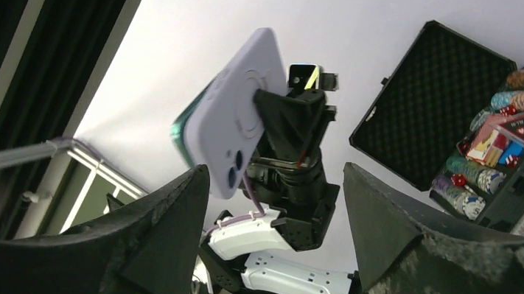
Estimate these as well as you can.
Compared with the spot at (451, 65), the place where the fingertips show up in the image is lower.
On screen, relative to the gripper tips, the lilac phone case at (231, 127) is higher.
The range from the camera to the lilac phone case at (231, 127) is 23 cm.
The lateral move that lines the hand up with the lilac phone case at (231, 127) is 3 cm to the left.
